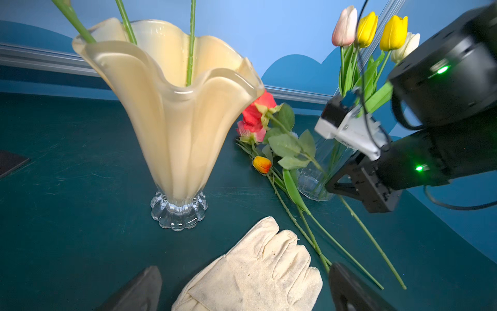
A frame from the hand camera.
Prompt: Suppose a sound pulse were emitted from the camera. Which would it hit sooner, the orange tulip at (261,162) or the glove at (263,276)?
A: the glove
B: the orange tulip
Response: A

Prompt: Would a stick that only spans the distance from the camera to the glove at (263,276) be long enough to touch the orange tulip at (261,162) from the camera?
A: yes
B: no
Response: B

Prompt: In a list sorted by decreasing x-coordinate, would an object exactly at the image centre come before or after the green stem at (399,279)?
A: after
B: before
Response: A

Prompt: If a scanner read the photo column by column starting from the right, which would it reach first: the glove at (263,276) or the green stem at (399,279)?
A: the glove
B: the green stem
Response: B

